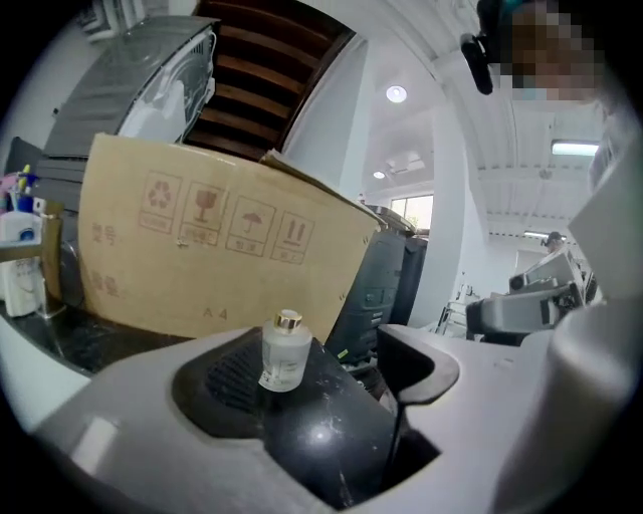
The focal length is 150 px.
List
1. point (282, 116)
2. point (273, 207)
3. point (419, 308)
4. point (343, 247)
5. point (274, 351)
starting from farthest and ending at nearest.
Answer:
point (282, 116) → point (419, 308) → point (343, 247) → point (273, 207) → point (274, 351)

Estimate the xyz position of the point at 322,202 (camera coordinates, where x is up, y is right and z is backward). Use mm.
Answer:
(81, 4, -225)

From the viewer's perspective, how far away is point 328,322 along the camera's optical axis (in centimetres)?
31.4

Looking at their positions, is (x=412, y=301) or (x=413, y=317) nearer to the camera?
(x=413, y=317)

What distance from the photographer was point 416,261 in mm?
1211

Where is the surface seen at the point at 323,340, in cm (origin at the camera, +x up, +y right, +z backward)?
(-20.1, 0.9, -32.7)

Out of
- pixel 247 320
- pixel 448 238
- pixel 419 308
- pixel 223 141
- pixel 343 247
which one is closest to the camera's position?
pixel 247 320

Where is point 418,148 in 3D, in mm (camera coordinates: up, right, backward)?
(3095, 2859, -3387)

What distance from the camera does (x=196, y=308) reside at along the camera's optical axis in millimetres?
180

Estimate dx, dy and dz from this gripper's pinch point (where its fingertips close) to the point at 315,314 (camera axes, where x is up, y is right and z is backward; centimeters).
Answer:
(-6.5, -1.5, -17.9)

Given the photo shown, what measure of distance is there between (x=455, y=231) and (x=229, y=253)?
124.6 centimetres

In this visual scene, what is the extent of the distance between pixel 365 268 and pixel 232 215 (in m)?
0.706

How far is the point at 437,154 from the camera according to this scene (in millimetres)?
961

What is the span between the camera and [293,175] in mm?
194

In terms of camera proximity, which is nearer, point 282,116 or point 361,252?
point 361,252

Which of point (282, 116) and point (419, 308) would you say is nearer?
point (419, 308)

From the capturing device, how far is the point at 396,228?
2.881 feet

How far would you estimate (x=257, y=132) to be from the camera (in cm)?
130.5

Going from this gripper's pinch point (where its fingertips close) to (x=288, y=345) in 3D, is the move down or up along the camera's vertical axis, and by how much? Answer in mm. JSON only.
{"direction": "down", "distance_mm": 50}

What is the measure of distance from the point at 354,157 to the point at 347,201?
1.466 feet

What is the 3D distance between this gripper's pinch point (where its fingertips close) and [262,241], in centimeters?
14.4

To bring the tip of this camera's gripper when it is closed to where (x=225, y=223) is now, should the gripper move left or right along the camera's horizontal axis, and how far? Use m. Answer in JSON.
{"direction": "left", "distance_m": 0.127}

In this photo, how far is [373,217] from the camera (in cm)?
28.4

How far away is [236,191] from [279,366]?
8.73 inches

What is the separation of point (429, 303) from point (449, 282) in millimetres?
205

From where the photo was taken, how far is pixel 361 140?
56.0 cm

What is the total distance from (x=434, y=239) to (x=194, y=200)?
1.291 m
